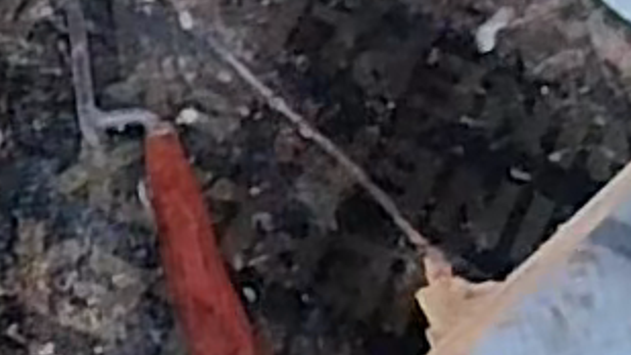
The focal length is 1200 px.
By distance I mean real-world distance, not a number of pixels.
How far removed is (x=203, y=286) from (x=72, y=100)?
103 millimetres

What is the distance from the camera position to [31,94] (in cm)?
49.7

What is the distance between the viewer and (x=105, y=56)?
0.504 m

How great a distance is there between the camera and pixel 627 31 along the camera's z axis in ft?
1.664

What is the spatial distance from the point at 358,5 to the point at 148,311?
0.158 meters

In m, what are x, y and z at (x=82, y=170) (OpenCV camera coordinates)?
(-0.090, -0.003, 0.481)

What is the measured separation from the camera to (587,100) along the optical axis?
0.492 metres

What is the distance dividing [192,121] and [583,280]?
2.532 feet

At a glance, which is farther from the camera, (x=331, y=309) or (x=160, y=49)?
(x=160, y=49)

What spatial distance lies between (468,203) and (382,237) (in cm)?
3.7

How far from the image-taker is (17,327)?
45.3 centimetres

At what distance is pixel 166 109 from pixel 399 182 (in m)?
0.099

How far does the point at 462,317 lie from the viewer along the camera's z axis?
0.458m

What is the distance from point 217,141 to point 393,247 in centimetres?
8.3

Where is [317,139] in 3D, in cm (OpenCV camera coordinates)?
(0.1, -1.5, 48.6)

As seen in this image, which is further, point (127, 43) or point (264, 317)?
point (127, 43)

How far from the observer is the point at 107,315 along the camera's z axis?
0.455 m

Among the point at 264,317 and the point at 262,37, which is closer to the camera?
the point at 264,317

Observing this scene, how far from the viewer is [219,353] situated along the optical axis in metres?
0.429

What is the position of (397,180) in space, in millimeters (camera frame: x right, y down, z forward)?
(32, 1, 477)

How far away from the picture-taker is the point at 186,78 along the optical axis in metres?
0.499
